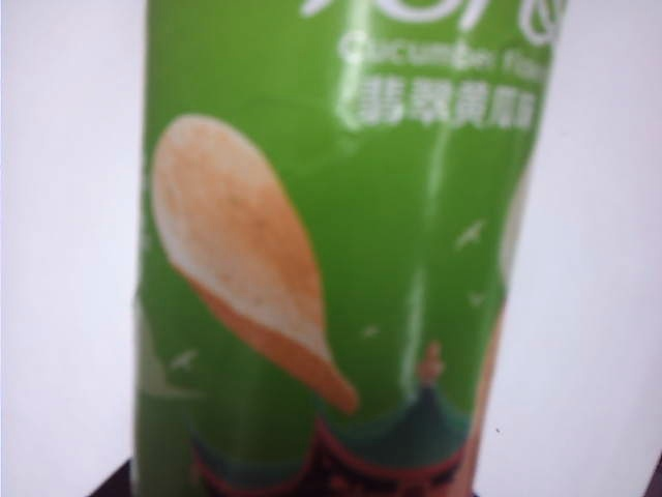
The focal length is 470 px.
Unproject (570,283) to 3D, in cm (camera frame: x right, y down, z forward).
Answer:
(12.9, 1.9, 26.4)

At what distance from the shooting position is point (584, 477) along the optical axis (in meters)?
0.265

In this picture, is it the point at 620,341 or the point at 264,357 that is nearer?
the point at 264,357

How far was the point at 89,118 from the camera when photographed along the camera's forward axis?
26.8 cm

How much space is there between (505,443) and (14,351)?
0.929 ft

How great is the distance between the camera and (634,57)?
0.263m

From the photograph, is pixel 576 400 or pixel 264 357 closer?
pixel 264 357

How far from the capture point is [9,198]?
269mm

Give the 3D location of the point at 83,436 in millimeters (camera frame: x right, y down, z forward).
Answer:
(-146, 106, 269)

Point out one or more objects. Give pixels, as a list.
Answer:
- green wrap (341,260)

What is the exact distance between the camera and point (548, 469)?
26.5 centimetres

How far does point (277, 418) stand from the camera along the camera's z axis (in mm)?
51

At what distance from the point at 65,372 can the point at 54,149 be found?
12.7cm

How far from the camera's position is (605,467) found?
0.264 m

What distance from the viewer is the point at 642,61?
0.861 ft

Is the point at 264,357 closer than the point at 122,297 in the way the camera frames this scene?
Yes

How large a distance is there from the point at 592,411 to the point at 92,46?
0.349m
